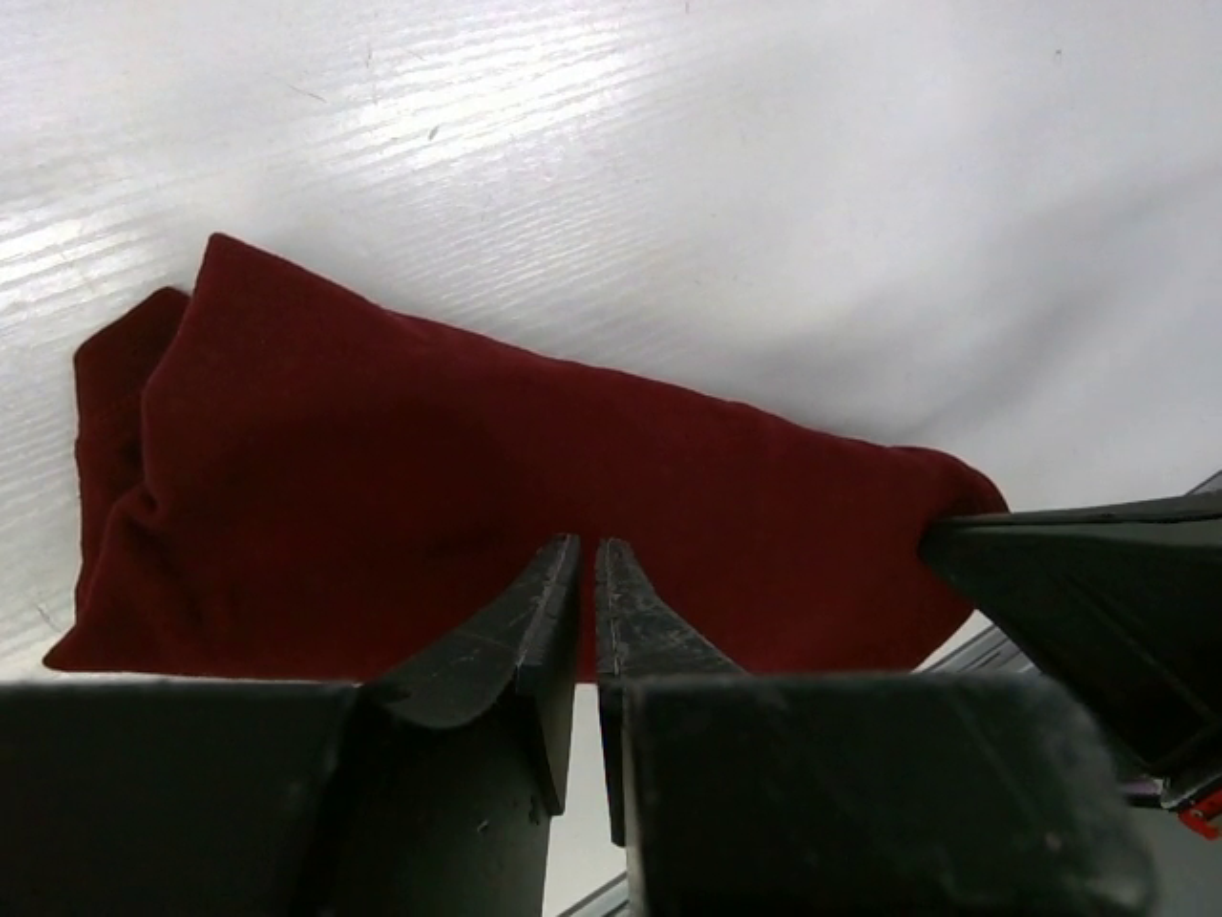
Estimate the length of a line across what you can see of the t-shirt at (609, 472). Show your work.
Real size ~ 26.0 cm
Edges: (77, 448), (998, 490)
Apparent size = sqrt((998 - 77)**2 + (490 - 448)**2) = 922 px
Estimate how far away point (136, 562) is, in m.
0.160
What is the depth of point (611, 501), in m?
0.202
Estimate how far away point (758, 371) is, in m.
0.263
